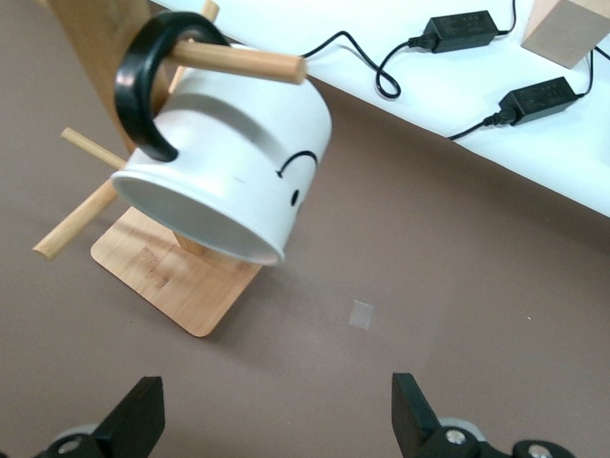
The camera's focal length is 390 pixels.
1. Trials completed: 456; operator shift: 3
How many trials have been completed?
456 trials
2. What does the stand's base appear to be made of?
The base seems to be made of light wood, possibly bamboo.
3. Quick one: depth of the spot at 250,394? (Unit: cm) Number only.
40.0
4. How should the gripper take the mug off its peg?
Grip it gently and slide the handle off the peg's end
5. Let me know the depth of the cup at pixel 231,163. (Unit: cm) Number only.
17.0
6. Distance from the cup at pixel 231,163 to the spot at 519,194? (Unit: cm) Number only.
49.3
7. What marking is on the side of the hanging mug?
Simple black curved line and dot
